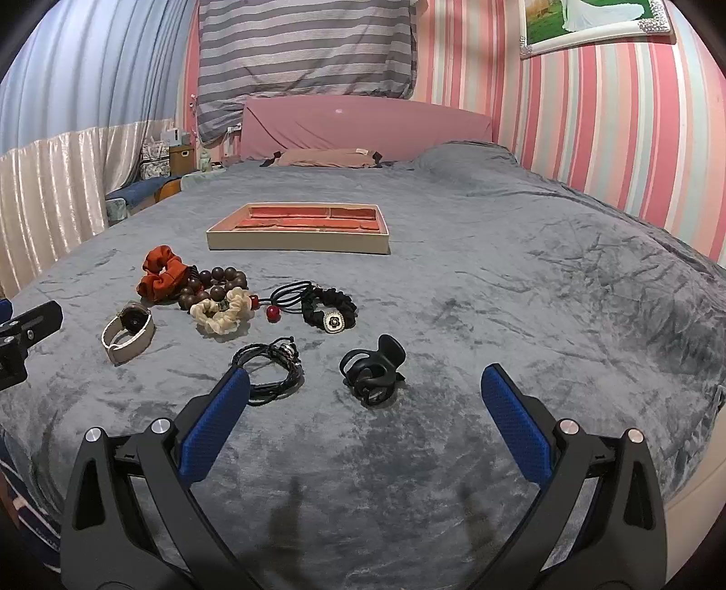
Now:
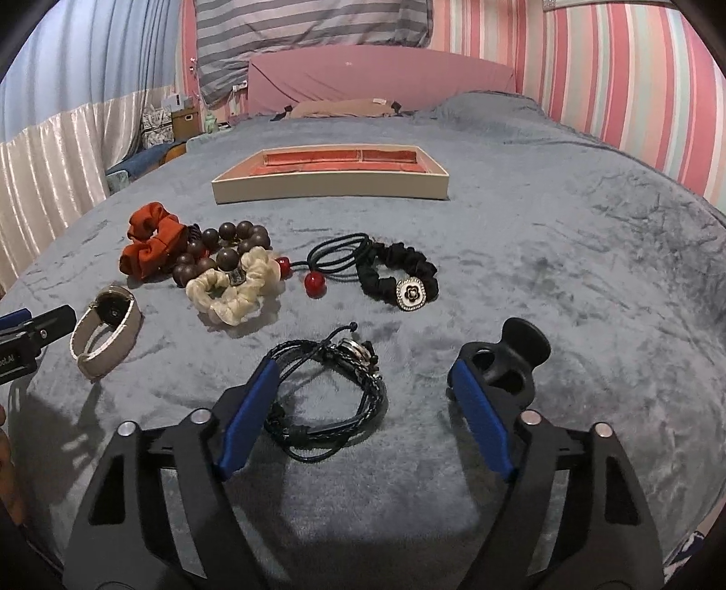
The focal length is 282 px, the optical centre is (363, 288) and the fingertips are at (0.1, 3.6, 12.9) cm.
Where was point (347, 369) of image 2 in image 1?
[283, 362]
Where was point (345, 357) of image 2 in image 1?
[282, 354]
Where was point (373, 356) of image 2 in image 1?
[296, 352]
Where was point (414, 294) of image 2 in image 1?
[336, 322]
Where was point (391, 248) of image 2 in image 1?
[327, 292]
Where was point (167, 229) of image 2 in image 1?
[175, 268]
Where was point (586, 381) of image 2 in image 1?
[460, 386]
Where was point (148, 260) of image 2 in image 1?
[160, 288]
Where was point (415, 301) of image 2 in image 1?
[336, 327]
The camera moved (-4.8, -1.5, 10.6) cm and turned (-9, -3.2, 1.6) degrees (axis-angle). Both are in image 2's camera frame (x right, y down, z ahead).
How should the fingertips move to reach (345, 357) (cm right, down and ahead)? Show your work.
Same point in image 1: (282, 354)
Lens distortion: small
Corrected for the turn = (282, 354) rotated by (9, 3.2, -1.6) degrees = (302, 310)
Shift in y = 310 − 357 = -47 px
Pixels from centre = 310 − 288 = 22 px
Depth = (focal length × move down − pixels from centre × move ahead) ÷ shift = (282 × (-1.5) − 22 × 10.6) ÷ (-47) = (-423 − 233.2) ÷ (-47) = -656.2 ÷ (-47) = 14.0 cm
Right of the camera = (x − centre x) × depth ÷ focal length = (345 − 363) × 14.0 ÷ 282 = -0.9 cm
Down from the camera = (y − centre y) × depth ÷ focal length = (357 − 288) × 14.0 ÷ 282 = 3.4 cm
From the fingertips = (right, down, depth) − fingertips = (-0.9, 3.4, 14.0) − (0.1, 3.6, 12.9) = (-1.0, -0.2, 1.1) cm
Is that point where the fingertips would close? maybe
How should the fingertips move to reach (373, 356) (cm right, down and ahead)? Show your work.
Same point in image 1: (296, 352)
Lens distortion: small
Corrected for the turn = (296, 352) rotated by (9, 3.2, -1.6) degrees = (315, 308)
Shift in x = 315 − 373 = -58 px
Pixels from centre = 315 − 363 = -48 px
Depth = (focal length × move right − pixels from centre × move ahead) ÷ shift = (282 × (-4.8) − (-48) × 10.6) ÷ (-58) = (-1353.6 − (-508.8)) ÷ (-58) = -844.8 ÷ (-58) = 14.6 cm
Right of the camera = (x − centre x) × depth ÷ focal length = (373 − 363) × 14.6 ÷ 282 = 0.5 cm
Down from the camera = (y − centre y) × depth ÷ focal length = (356 − 288) × 14.6 ÷ 282 = 3.5 cm
From the fingertips = (right, down, depth) − fingertips = (0.5, 3.5, 14.6) − (0.1, 3.6, 12.9) = (0.4, -0.1, 1.7) cm
Is that point where the fingertips would close? no
